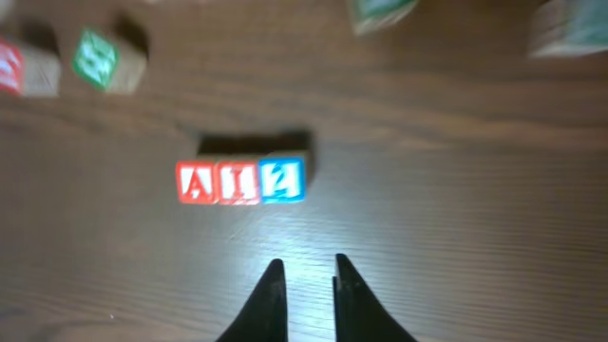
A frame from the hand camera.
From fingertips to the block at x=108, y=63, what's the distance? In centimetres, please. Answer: 20.2
